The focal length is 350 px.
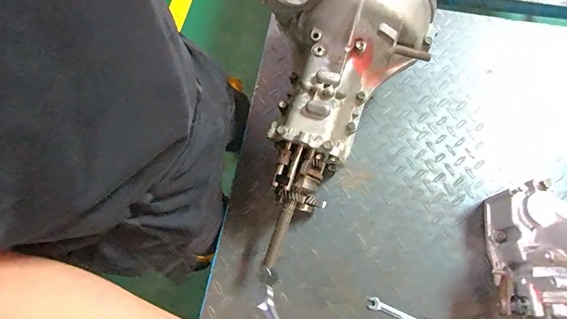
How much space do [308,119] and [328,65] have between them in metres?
0.090

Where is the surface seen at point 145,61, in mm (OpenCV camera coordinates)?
(-112, -81, 295)

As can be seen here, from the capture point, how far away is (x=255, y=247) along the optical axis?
0.639 metres

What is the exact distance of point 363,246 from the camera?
0.637 metres

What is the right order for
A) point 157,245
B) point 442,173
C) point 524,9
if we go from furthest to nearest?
point 524,9 → point 442,173 → point 157,245

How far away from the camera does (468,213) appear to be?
64.3 centimetres

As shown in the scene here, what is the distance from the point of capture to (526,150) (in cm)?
66.1

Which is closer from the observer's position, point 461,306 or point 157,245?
point 157,245

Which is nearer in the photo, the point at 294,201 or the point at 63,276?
the point at 63,276

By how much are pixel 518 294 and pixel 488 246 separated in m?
0.095

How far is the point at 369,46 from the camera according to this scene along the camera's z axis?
1.712 feet

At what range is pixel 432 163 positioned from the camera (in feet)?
2.220

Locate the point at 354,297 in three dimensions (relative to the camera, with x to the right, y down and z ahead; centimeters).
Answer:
(12.4, 23.8, 61.1)

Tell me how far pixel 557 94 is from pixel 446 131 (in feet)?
0.828

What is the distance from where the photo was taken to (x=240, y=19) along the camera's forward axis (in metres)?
1.715

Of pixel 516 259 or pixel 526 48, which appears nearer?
pixel 516 259

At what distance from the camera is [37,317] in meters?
0.328

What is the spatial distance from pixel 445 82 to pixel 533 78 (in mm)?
183

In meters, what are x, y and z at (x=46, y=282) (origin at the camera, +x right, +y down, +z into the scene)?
(-0.216, 0.112, 0.345)

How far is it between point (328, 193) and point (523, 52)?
20.68 inches

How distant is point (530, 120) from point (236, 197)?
1.999 feet

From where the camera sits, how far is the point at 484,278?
59.9cm

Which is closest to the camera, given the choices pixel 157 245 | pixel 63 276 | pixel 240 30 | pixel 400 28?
pixel 63 276
